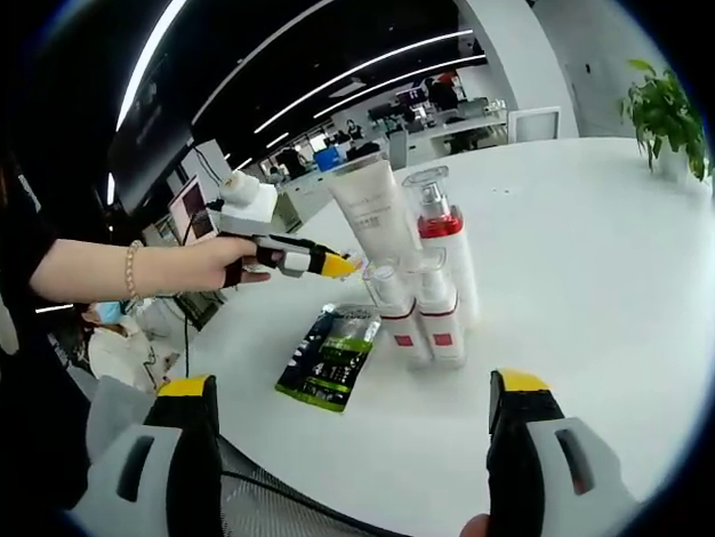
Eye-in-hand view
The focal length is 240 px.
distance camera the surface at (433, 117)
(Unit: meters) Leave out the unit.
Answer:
3.169
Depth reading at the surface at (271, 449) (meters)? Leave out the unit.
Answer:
0.196
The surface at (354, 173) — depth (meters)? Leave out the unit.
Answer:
0.191
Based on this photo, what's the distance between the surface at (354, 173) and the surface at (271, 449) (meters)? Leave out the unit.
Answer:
0.292
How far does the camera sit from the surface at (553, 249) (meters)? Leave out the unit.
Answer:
0.259
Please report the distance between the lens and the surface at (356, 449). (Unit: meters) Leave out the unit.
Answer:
0.173
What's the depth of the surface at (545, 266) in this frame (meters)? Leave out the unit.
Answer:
0.245
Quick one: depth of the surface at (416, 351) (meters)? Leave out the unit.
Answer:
0.204
